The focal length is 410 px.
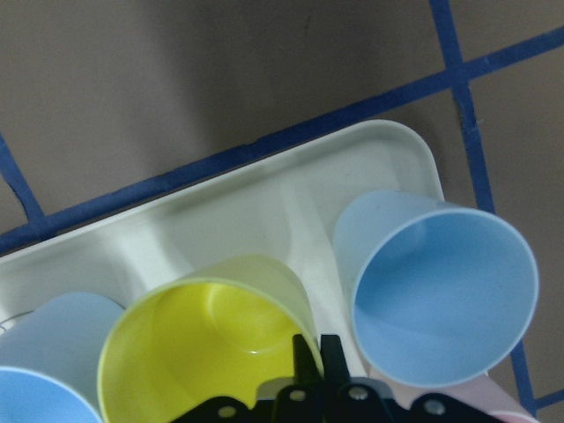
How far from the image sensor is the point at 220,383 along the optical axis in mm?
199

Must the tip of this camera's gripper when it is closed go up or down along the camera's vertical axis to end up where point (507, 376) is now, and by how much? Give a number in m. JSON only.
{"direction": "down", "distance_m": 0.056}

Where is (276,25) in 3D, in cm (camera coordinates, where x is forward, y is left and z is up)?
(20.7, 0.4, 9.5)

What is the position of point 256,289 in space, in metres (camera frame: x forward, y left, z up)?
(0.142, 0.010, -0.027)

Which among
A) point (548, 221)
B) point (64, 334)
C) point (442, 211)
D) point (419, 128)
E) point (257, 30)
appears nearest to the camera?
point (442, 211)

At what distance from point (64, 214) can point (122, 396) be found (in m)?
0.112

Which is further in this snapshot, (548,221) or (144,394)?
(548,221)

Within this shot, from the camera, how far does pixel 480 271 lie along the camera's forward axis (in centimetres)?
18.5

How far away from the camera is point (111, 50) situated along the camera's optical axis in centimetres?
20.3

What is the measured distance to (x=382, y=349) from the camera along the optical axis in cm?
17.9

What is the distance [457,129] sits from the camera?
23.2 cm

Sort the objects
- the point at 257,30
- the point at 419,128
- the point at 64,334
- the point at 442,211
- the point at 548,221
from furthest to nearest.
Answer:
the point at 548,221 > the point at 419,128 > the point at 257,30 > the point at 64,334 > the point at 442,211

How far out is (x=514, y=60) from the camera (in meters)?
0.224

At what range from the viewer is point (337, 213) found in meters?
0.234

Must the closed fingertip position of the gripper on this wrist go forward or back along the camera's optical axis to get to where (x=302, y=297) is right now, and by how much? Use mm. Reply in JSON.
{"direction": "forward", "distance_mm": 40}

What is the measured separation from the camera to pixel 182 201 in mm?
225

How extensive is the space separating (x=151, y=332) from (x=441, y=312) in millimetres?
136

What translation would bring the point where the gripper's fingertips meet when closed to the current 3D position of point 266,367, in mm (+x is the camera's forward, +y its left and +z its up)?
(49, 22, -22)

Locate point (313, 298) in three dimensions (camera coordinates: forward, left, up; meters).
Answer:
(0.243, -0.017, -0.051)

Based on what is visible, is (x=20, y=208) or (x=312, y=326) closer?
(x=312, y=326)

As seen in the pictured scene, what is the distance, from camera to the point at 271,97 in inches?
8.53

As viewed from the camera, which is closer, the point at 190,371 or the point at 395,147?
the point at 190,371

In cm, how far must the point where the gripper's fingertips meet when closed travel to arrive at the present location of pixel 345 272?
3.7

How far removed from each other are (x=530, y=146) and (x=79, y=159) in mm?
253

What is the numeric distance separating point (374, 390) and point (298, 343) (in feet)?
0.131

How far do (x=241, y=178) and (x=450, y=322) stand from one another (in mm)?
128

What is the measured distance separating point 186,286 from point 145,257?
4.7cm
